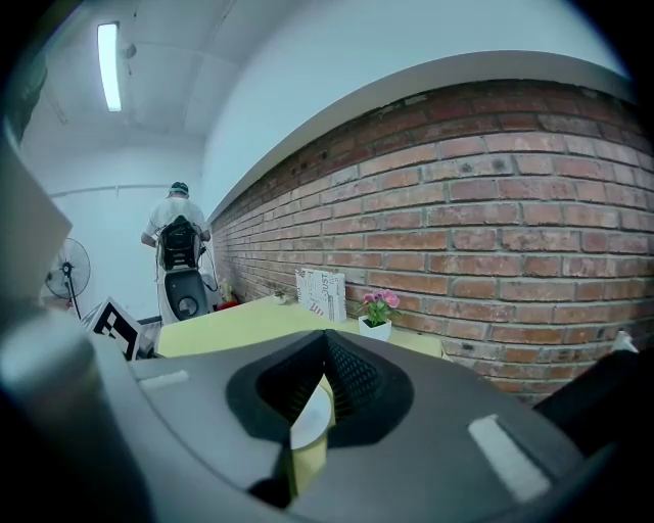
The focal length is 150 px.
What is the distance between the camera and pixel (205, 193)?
Estimated at 163.3 centimetres.
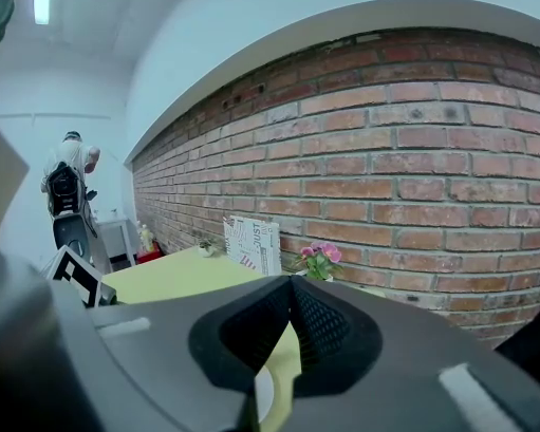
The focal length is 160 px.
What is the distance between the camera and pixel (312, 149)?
Estimated at 39.9 centimetres.
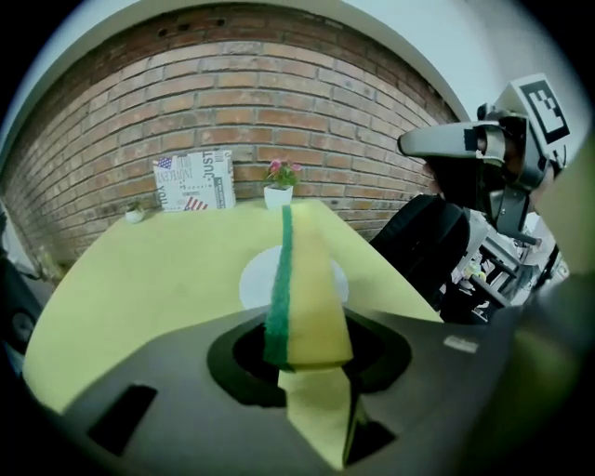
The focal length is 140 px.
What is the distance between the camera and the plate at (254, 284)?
Estimated at 18.4 centimetres.
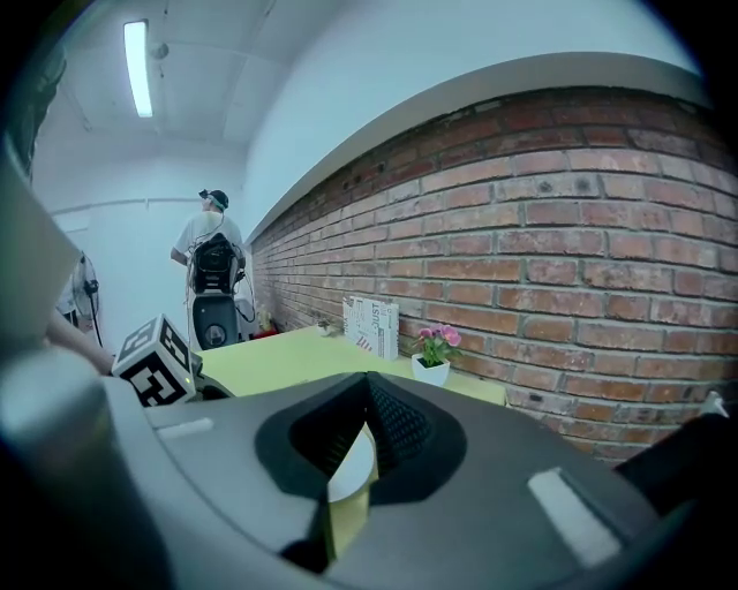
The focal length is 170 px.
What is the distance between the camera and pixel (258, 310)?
Estimated at 141.4 centimetres.
